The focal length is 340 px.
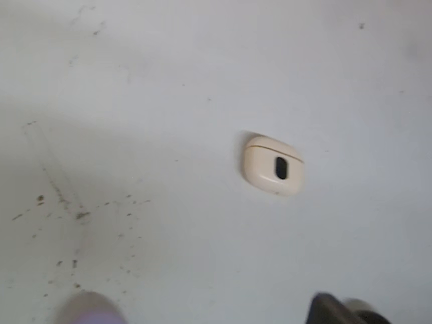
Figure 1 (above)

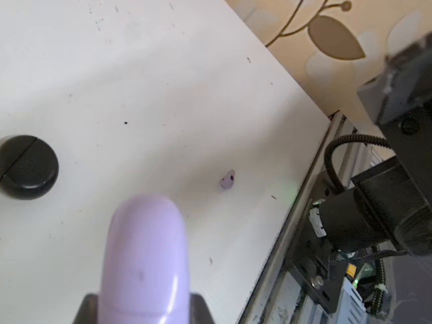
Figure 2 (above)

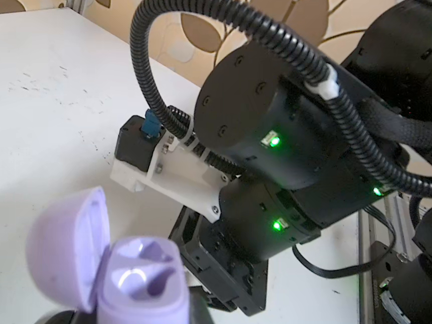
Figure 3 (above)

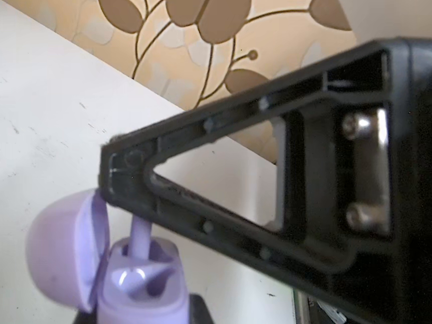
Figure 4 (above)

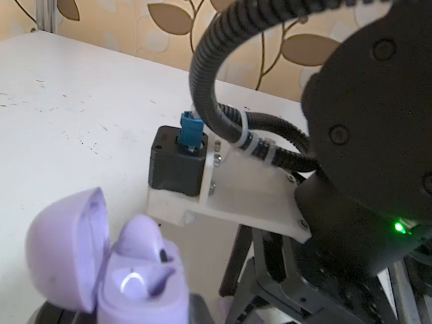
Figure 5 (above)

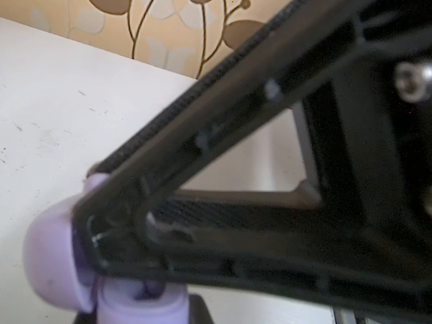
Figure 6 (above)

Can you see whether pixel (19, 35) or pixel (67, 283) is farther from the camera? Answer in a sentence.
Comparing how far pixel (19, 35) and pixel (67, 283) are from the camera, the farther is pixel (19, 35).
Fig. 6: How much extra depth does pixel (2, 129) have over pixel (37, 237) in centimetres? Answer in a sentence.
Pixel (2, 129) is farther from the camera than pixel (37, 237) by 26.0 cm.
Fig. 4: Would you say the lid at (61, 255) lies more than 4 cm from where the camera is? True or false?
true
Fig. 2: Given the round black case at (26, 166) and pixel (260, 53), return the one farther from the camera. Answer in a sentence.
Comparing the round black case at (26, 166) with pixel (260, 53), the object at greater depth is pixel (260, 53).
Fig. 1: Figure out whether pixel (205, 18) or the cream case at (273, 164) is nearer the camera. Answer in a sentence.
Of the cream case at (273, 164) and pixel (205, 18), the one in front from the camera's view is the cream case at (273, 164).
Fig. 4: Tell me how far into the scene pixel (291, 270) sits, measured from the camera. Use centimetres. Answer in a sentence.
The scene depth at pixel (291, 270) is 9.4 cm.
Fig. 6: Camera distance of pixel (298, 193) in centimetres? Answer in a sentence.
From where the picture was taken, pixel (298, 193) is about 10.2 cm away.
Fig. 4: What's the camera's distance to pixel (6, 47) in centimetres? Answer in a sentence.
Pixel (6, 47) has a depth from the camera of 43.6 cm.
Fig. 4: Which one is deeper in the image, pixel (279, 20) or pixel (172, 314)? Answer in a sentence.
As for pixel (172, 314) and pixel (279, 20), the farther away is pixel (279, 20).
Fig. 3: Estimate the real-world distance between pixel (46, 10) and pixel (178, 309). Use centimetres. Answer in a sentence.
The actual distance between pixel (46, 10) and pixel (178, 309) is close to 76.4 cm.
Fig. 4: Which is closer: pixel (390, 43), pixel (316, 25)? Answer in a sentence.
Between pixel (390, 43) and pixel (316, 25), the one that comes first in depth is pixel (390, 43).
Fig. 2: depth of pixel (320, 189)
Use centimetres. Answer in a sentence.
The distance from the camera to pixel (320, 189) comes out to 52.5 cm.
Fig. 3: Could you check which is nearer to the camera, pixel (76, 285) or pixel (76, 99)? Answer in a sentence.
Of pixel (76, 99) and pixel (76, 285), the one nearer the lens is pixel (76, 285).
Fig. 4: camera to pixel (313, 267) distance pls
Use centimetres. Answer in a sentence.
From where the picture was taken, pixel (313, 267) is about 9.1 cm away.
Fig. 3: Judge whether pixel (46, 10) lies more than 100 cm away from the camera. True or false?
false
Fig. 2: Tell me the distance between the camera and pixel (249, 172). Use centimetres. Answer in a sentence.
The range from the camera to pixel (249, 172) is 44.5 cm.
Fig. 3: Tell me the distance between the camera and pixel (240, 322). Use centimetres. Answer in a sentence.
The depth of pixel (240, 322) is 33.6 cm.
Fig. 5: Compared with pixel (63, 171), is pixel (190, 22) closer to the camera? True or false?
false
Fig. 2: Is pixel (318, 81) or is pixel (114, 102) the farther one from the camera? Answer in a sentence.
Of pixel (318, 81) and pixel (114, 102), the camera is farther from pixel (318, 81).
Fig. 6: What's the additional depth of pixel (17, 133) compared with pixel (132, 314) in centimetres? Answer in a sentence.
How much farther pixel (17, 133) is than pixel (132, 314) from the camera: 26.7 cm.
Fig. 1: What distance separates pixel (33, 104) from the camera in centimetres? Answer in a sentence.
The distance from the camera to pixel (33, 104) comes out to 25.3 cm.
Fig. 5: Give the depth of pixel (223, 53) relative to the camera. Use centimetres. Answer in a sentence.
The camera sees pixel (223, 53) at a depth of 8.2 cm.
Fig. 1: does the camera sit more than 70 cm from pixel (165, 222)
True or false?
false
